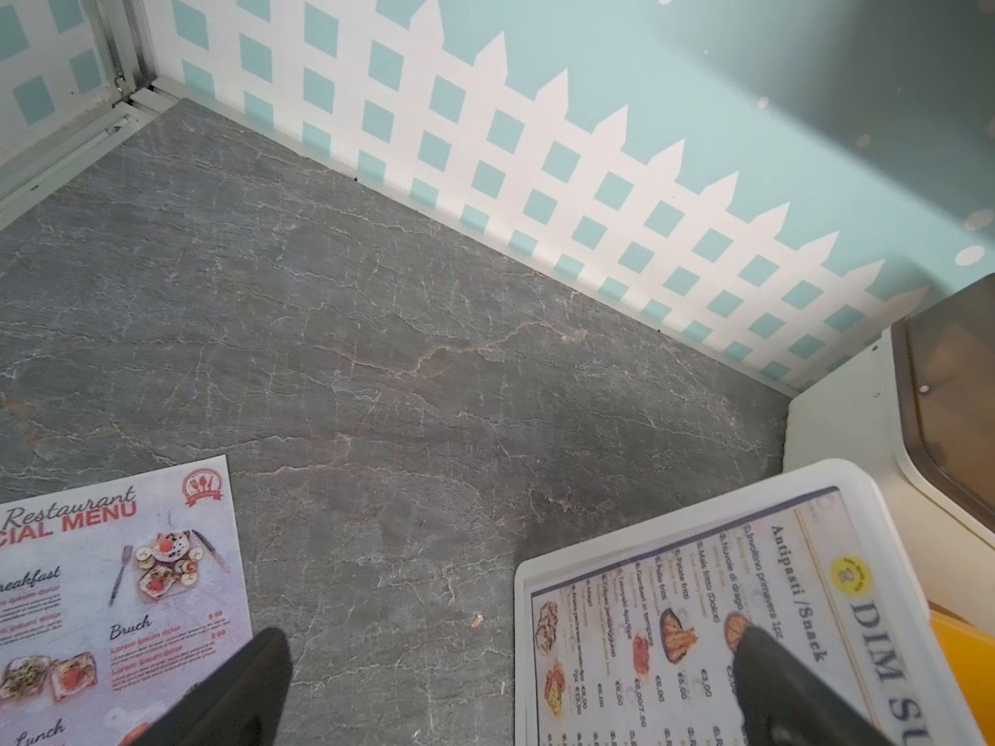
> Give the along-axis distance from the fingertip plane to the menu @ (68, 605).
The menu @ (68, 605): 10.1 cm.
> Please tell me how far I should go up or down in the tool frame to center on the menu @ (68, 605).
The gripper should go 10.7 cm down.
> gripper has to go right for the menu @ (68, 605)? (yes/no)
no
